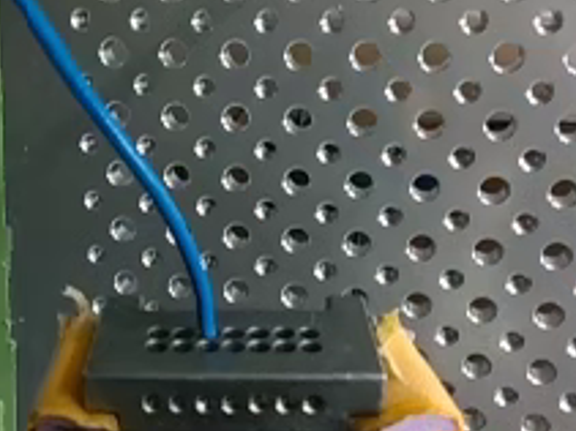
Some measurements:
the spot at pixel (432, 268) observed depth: 26.9 centimetres
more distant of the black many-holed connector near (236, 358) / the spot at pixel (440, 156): the spot at pixel (440, 156)
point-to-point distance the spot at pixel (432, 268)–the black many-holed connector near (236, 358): 16.4 centimetres
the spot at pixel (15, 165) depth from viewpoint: 27.8 centimetres
